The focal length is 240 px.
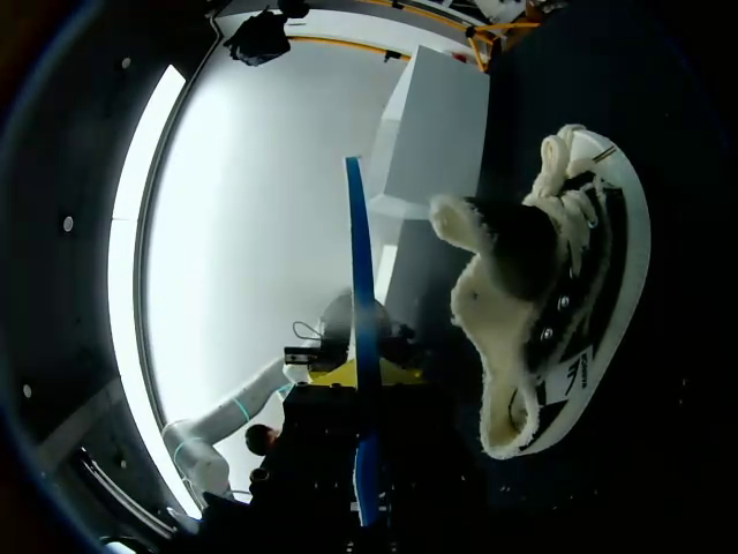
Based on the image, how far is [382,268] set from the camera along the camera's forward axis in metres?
1.545

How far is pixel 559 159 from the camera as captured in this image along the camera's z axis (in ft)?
0.328

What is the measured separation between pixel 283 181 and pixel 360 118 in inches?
26.97

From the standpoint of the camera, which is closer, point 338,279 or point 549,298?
point 549,298

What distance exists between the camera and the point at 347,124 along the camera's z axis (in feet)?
4.689

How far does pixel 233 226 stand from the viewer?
143.8 centimetres

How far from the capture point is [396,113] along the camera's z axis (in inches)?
22.50

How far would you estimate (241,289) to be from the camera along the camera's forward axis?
1.500m

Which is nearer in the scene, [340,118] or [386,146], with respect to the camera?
[386,146]

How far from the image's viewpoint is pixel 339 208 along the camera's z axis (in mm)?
1525

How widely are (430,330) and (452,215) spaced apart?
323 millimetres

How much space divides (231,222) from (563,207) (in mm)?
1720

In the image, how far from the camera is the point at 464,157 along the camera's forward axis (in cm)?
32.1

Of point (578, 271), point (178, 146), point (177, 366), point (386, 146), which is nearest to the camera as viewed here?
point (578, 271)

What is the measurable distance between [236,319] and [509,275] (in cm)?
176.0

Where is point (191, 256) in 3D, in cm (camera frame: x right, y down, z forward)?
(-126.3, -12.0, 139.3)

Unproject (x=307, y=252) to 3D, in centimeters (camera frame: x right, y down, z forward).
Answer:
(-40.6, -13.9, 154.1)

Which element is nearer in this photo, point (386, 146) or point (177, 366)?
point (386, 146)

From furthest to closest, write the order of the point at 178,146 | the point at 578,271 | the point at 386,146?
the point at 178,146, the point at 386,146, the point at 578,271

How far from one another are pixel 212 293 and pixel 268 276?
45.1 cm

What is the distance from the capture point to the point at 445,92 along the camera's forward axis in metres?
0.293

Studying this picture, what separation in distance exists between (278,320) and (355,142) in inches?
51.66

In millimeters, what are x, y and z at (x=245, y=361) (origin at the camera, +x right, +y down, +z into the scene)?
(-919, 647, 1541)
